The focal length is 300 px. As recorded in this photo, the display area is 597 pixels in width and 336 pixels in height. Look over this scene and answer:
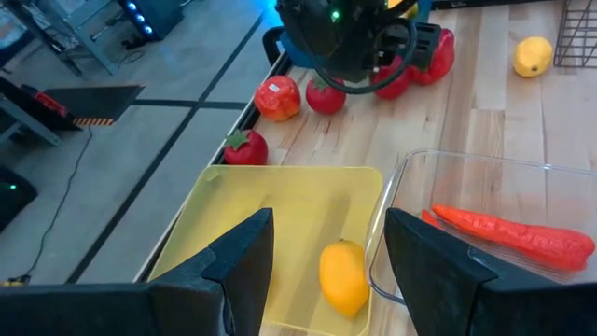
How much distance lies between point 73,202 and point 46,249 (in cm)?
32.1

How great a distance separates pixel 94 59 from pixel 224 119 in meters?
1.894

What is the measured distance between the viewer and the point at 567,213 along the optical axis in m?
0.329

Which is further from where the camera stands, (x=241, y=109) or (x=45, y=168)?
(x=45, y=168)

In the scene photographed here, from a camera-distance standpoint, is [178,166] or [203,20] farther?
[203,20]

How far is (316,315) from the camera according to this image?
339 millimetres

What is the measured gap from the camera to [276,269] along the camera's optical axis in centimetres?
38.6

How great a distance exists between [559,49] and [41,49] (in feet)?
17.269

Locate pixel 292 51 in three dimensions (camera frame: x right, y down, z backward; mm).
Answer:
(-19, -243, -614)

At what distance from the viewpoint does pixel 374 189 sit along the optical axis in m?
0.380

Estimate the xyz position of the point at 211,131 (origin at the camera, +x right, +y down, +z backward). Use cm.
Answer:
(-58.8, -26.0, -196.7)

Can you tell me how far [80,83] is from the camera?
2.985 metres

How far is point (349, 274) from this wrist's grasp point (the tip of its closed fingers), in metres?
0.217

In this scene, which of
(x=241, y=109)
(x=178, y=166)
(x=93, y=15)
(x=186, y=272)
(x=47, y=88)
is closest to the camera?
(x=186, y=272)

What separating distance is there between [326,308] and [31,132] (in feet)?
10.354

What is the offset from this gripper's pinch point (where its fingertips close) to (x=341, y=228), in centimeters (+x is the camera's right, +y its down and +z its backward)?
(4.2, 5.5, -28.5)

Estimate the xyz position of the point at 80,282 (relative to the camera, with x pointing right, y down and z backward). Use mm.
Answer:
(-1143, 576, -1547)

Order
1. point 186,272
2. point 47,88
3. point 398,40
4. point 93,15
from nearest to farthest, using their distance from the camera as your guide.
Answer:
1. point 186,272
2. point 398,40
3. point 93,15
4. point 47,88

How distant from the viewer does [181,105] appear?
2270mm

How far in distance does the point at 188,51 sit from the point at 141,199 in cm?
162.1

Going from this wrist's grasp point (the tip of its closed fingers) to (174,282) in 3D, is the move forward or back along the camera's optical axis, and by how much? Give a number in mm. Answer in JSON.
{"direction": "back", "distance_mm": 52}

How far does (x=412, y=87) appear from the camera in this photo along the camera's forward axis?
20.23 inches

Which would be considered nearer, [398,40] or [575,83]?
[398,40]

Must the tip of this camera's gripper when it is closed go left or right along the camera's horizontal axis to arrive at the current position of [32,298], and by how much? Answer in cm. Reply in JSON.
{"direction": "left", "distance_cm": 4.2}

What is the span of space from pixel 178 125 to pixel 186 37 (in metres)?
1.363

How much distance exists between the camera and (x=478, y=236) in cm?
32.8

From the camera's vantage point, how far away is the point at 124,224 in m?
1.698
